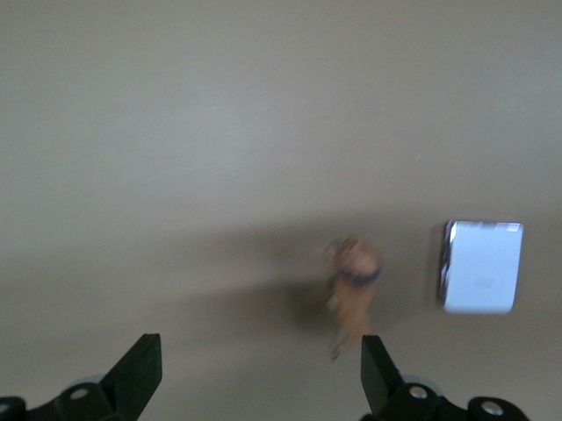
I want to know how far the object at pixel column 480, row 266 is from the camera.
roughly 32.4 centimetres

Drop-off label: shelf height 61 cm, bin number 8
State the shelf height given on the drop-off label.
61 cm

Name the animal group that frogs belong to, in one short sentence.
Frogs are amphibians.

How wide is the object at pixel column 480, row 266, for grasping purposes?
roughly 7.6 centimetres

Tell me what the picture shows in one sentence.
Two black gripper fingers reach in from the bottom edge over a plain greyish surface holding a small orange-brown animal-like figure and a light blue, rounded rectangular item.

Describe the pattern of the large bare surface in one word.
Plain

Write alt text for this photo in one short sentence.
A blurry orange-brown figurine and a pale blue rectangular object sit on a plain surface below a robot gripper.

